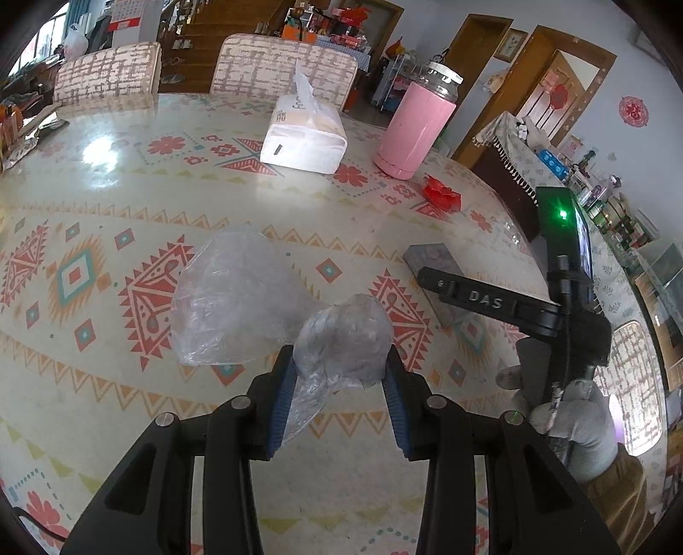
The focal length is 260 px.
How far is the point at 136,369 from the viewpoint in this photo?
0.408 ft

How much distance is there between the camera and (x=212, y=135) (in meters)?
0.288

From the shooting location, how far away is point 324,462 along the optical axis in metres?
0.136

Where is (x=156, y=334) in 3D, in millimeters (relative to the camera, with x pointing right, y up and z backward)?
(-123, -33, -142)

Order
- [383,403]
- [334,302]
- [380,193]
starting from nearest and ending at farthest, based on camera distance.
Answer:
1. [383,403]
2. [334,302]
3. [380,193]

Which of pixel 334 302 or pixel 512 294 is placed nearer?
pixel 512 294

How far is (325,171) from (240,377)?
24.8cm

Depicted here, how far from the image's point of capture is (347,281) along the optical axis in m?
0.223

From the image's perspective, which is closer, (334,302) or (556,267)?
(556,267)

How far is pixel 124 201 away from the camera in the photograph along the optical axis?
7.28 inches

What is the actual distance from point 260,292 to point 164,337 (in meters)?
0.076

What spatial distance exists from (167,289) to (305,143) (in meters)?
0.208

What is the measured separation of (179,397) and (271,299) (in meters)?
0.088

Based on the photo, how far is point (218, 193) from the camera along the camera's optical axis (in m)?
0.231

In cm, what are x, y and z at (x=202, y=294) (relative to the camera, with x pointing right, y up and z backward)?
(-8.8, -0.7, -15.0)

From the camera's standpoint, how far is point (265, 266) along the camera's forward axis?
0.546 feet

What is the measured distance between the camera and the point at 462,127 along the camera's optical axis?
7.292ft

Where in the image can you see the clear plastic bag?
[342,337]
